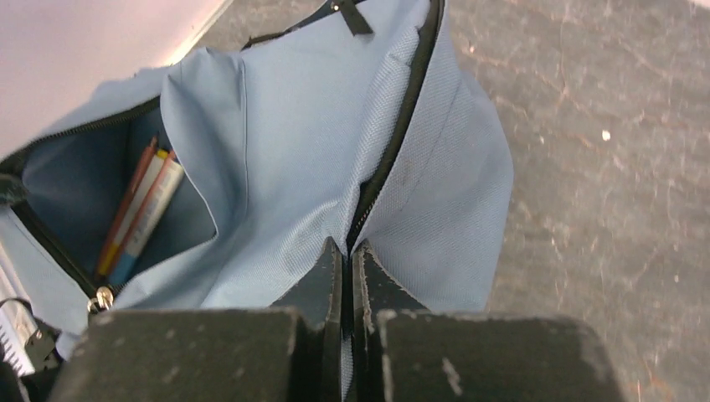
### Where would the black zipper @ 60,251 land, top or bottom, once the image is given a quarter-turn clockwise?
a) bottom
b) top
b

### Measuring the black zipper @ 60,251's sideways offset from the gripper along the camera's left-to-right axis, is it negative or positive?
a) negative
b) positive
a

